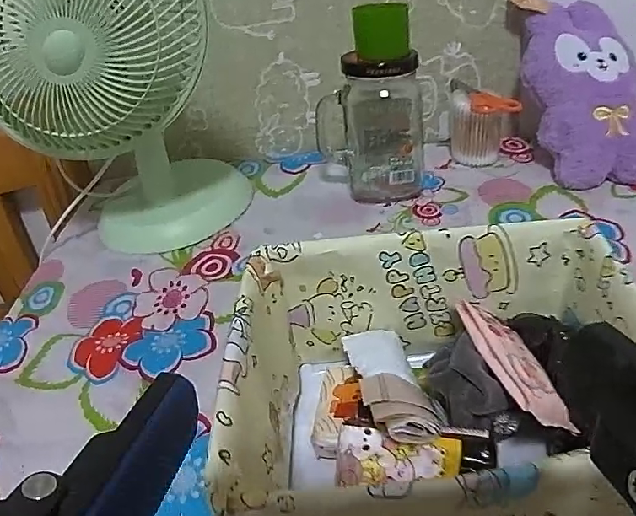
The distance from the camera to the spot at pixel column 611, row 461 is 0.068 m.
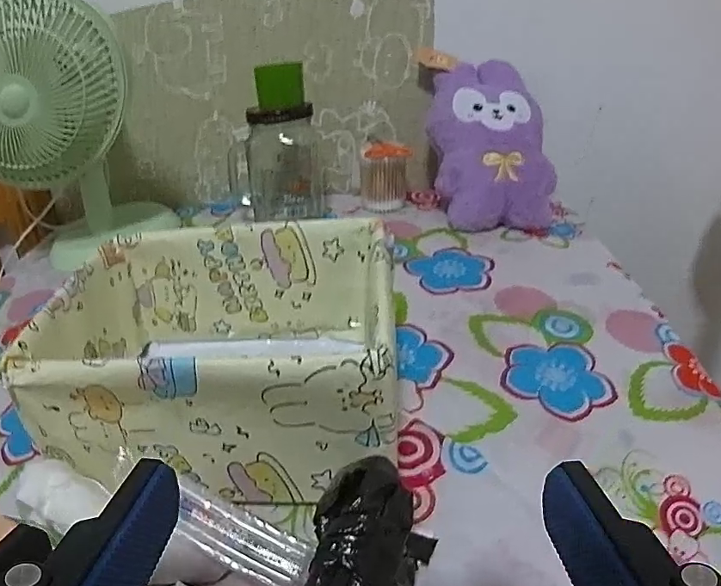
The distance from the camera to the spot at pixel column 662, row 455 is 0.268 m.
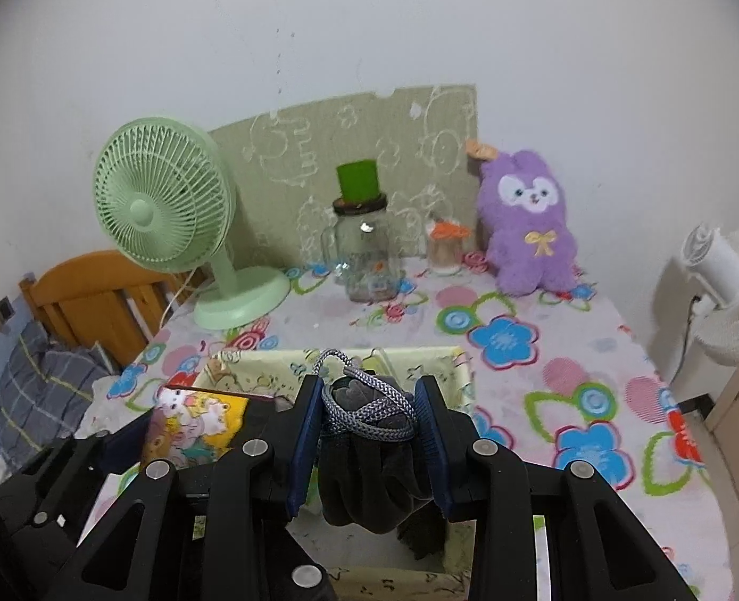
The distance from the camera to the spot at pixel column 468, row 290 is 0.441 m.
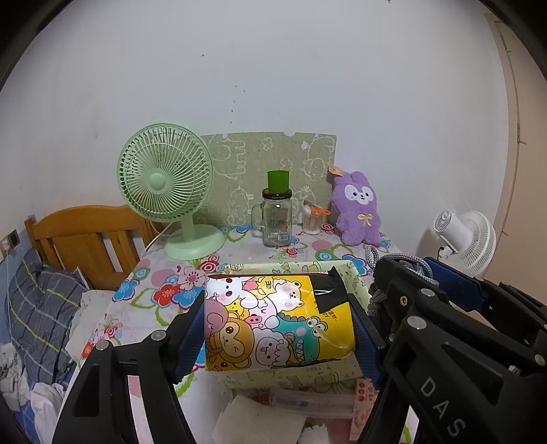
The distance from the camera to the spot at pixel column 360, row 378 is 0.223 m.
